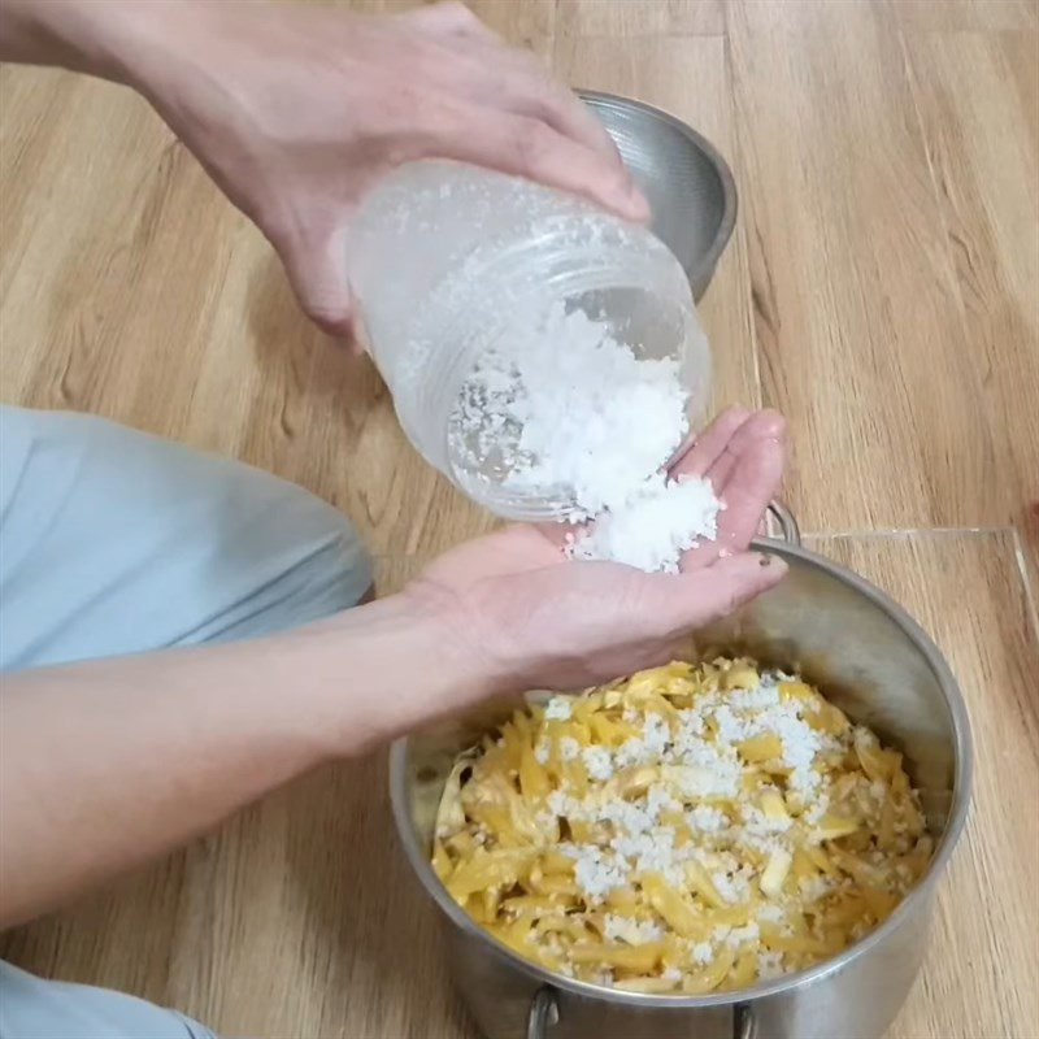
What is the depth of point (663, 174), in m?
1.184
